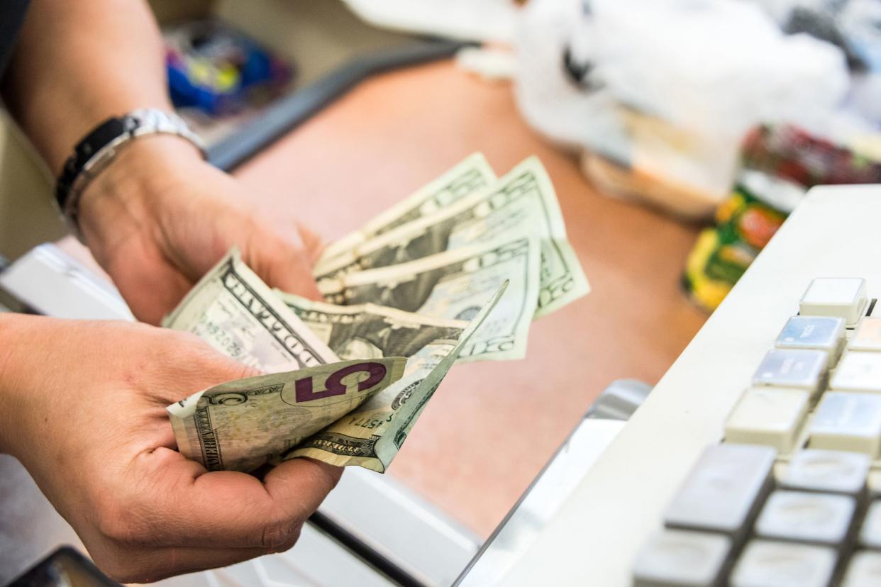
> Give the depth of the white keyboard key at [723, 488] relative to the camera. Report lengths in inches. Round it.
around 12 inches
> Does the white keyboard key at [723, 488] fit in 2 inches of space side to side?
yes
